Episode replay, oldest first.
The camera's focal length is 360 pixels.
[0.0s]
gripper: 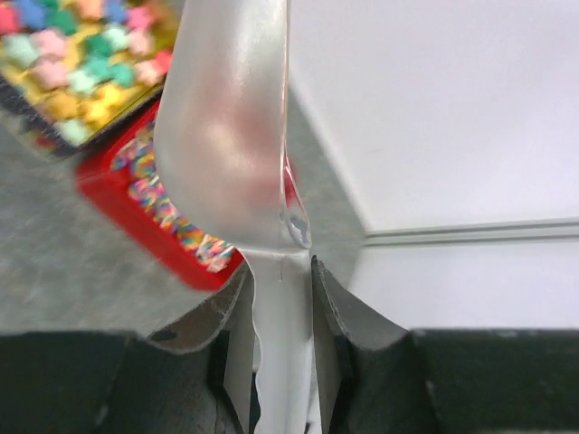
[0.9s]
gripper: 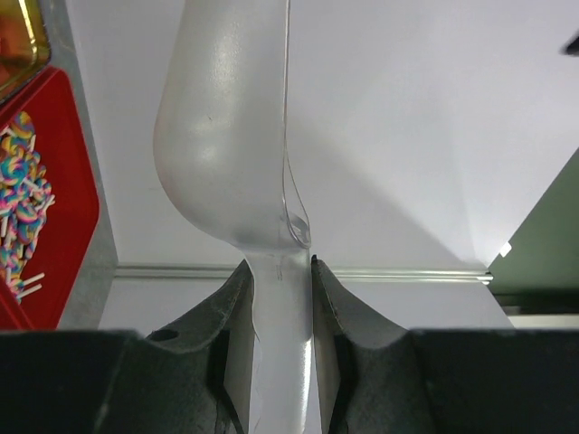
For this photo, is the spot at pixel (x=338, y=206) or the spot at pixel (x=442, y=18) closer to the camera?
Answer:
The spot at pixel (x=442, y=18).
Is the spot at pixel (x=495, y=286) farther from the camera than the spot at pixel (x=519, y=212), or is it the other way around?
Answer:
The spot at pixel (x=495, y=286).
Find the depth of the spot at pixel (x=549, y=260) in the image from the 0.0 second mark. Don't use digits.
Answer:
Fifty-six centimetres.
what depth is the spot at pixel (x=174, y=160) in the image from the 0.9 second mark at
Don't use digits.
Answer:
Fourteen centimetres.
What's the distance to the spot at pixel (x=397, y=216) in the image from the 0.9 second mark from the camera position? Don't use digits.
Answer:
Seventy-nine centimetres.
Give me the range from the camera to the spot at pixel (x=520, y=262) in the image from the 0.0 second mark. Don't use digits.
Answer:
Fifty-eight centimetres.
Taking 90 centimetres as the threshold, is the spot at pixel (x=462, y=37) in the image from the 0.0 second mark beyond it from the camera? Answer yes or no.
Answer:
No.
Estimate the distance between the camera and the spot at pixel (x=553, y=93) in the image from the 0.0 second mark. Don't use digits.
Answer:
Forty-seven centimetres.
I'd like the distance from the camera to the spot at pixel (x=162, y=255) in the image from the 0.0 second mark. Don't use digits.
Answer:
Thirty-four centimetres.
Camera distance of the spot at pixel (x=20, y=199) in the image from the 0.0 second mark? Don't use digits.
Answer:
Twenty-six centimetres.
